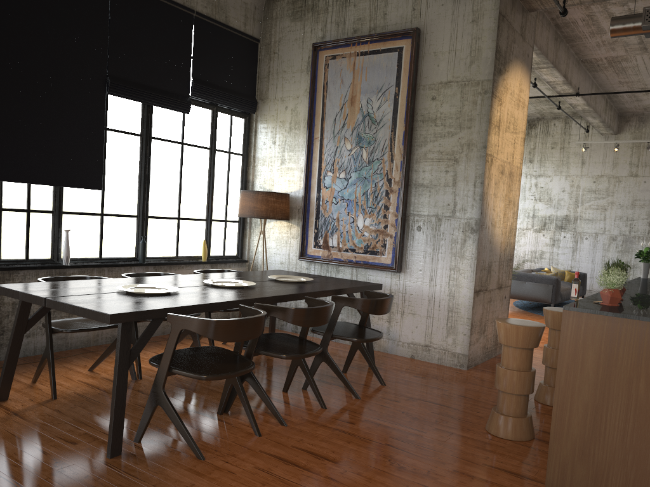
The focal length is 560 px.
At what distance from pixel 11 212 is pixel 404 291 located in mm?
4677

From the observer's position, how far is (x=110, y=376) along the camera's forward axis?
5657mm

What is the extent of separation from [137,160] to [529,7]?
17.9ft

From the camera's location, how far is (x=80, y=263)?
666 cm

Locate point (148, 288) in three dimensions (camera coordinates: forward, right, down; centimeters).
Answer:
(501, -157, 24)

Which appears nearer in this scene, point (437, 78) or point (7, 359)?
point (7, 359)

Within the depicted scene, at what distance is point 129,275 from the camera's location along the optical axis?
616 cm

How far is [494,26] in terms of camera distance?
662 cm

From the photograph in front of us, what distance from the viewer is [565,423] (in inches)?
149

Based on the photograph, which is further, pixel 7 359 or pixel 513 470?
pixel 7 359

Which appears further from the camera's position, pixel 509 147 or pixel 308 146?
pixel 308 146

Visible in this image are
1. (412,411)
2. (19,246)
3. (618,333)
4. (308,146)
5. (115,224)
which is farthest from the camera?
(308,146)

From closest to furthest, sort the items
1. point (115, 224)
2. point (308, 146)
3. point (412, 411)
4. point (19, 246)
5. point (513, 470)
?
point (513, 470)
point (412, 411)
point (19, 246)
point (115, 224)
point (308, 146)

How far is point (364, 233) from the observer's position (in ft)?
25.1

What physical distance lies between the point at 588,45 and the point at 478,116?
5285 millimetres

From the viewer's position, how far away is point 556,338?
5.72 metres

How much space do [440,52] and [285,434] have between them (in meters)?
5.04

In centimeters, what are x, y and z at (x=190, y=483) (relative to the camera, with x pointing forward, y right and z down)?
(357, -85, 141)

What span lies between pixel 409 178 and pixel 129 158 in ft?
11.7

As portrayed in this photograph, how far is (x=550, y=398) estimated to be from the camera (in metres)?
5.71

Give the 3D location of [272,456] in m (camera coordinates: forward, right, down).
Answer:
(4.06, -0.38, 1.40)

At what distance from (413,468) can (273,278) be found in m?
2.89

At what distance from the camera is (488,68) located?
6.67 m
